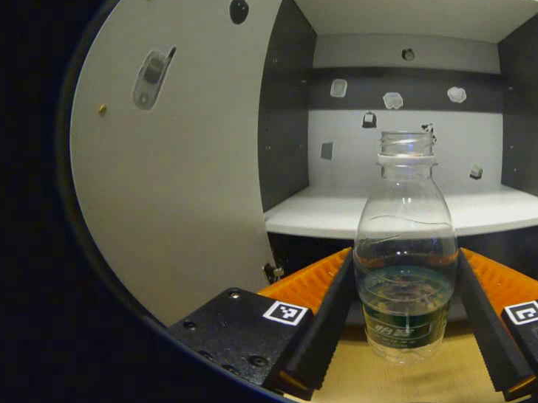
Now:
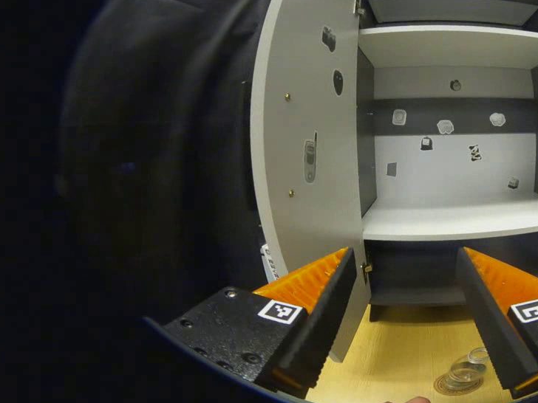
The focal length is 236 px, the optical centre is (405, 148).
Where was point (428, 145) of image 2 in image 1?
[371, 121]
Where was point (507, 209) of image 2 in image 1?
[468, 202]
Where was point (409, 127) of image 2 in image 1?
[350, 100]
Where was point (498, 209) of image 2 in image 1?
[456, 202]
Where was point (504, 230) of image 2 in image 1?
[464, 227]
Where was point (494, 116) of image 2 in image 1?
[453, 91]
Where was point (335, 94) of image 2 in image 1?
[231, 23]
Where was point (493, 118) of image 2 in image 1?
[451, 93]
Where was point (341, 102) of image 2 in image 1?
[239, 35]
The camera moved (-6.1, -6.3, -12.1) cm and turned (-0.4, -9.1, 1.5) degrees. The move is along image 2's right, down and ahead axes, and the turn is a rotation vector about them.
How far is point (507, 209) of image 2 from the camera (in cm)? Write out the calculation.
In image 1: (468, 202)
Lens distortion: too large to triangulate
Depth ≈ 52.8 cm
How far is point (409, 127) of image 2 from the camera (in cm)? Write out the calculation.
In image 1: (350, 100)
Lens distortion: too large to triangulate
Depth ≈ 67.6 cm
